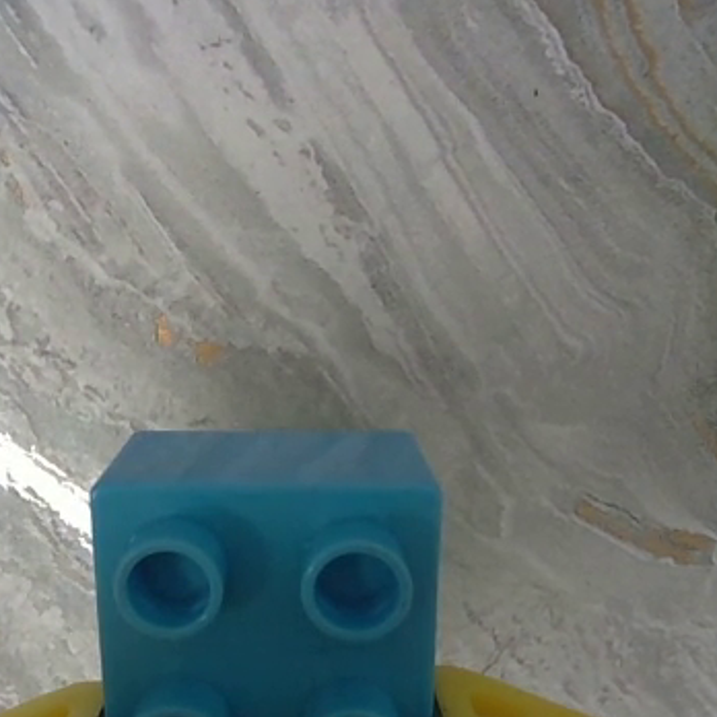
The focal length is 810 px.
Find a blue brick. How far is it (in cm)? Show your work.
Pixel: (264, 561)
Edge pixels: (104, 669), (433, 669)
Span in pixels = 433 - 104 = 329 px
Physical span ≈ 3.0 cm
Distance from the camera = focal length × physical span / span in pixels = 810 × 3.0 / 329 = 7.4 cm
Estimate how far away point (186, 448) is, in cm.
8.4
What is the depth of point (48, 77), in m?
0.12
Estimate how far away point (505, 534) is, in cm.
13.3
